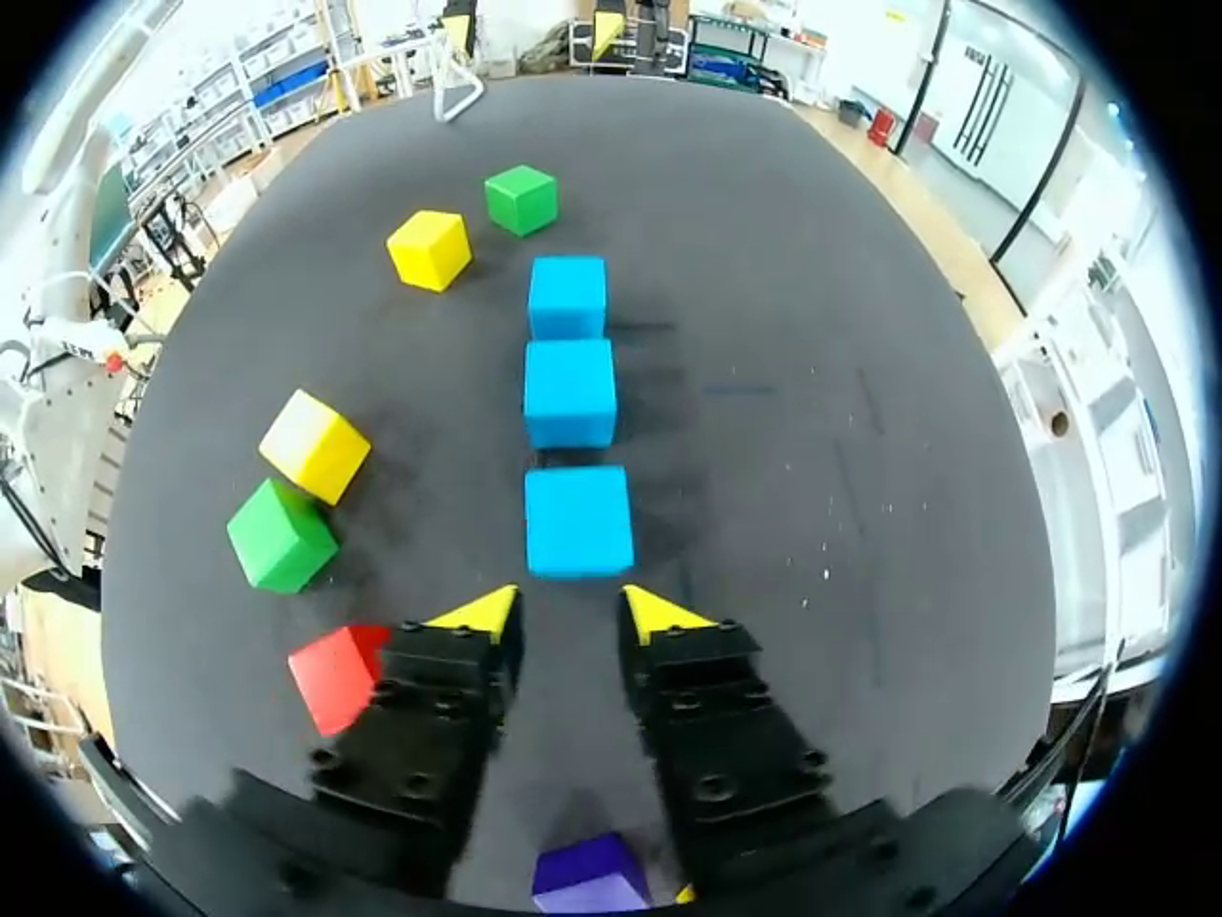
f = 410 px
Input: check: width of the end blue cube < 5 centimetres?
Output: yes
